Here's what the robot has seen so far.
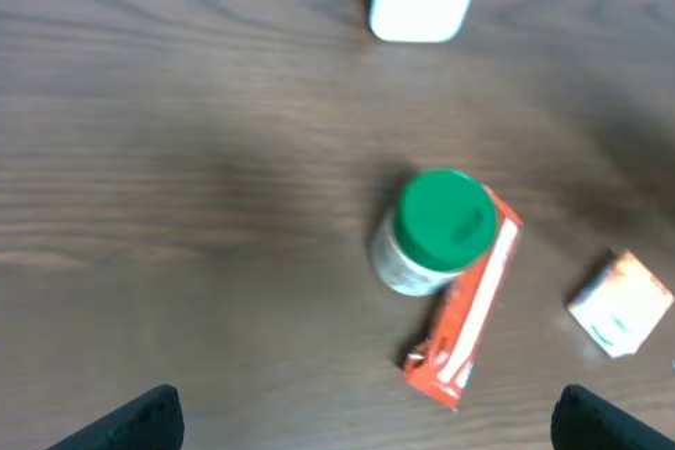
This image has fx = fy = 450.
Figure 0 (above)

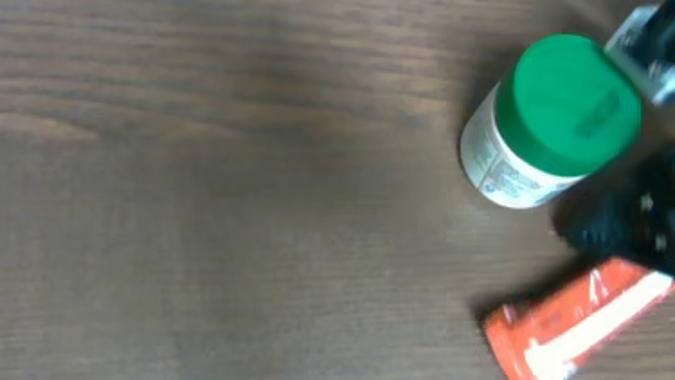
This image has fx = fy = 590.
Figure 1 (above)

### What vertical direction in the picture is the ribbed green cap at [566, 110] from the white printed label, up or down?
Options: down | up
up

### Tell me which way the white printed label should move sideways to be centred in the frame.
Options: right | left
left

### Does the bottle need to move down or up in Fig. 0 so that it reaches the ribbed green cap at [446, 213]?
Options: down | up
down

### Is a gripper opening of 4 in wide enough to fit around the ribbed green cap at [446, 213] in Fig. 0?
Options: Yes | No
Yes

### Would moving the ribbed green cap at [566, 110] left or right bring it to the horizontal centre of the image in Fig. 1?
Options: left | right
left

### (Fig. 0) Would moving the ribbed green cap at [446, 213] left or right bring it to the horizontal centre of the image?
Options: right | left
left

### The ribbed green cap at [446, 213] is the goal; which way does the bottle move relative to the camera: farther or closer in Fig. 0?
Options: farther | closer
closer

